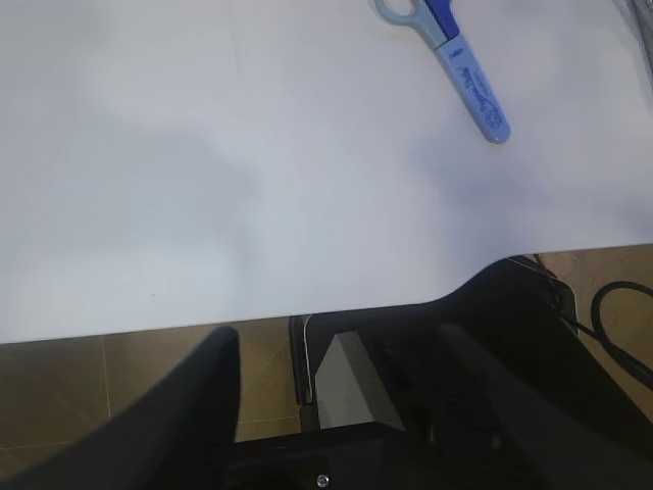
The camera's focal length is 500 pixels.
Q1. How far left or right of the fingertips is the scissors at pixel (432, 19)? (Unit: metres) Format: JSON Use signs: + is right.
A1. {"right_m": 0.058}

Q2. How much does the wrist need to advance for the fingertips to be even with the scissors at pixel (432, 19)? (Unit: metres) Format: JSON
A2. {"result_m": 0.220}

